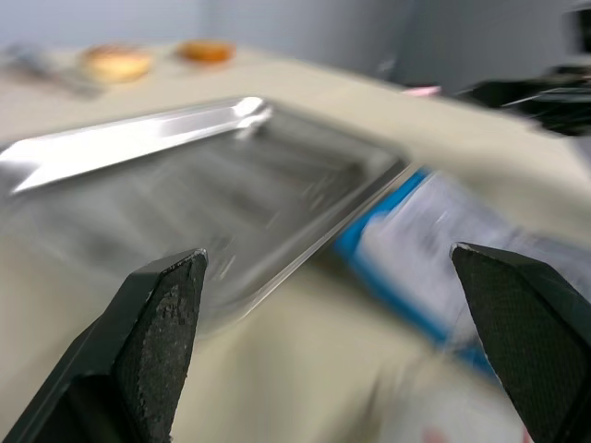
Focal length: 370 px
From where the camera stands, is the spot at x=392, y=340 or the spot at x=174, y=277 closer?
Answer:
The spot at x=174, y=277.
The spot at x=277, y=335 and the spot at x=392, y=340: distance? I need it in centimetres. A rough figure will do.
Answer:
Around 6 cm.
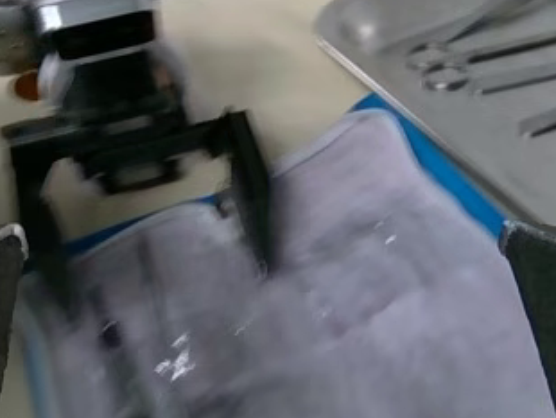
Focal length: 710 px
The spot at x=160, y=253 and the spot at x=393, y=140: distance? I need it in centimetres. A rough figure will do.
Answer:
Around 11 cm.
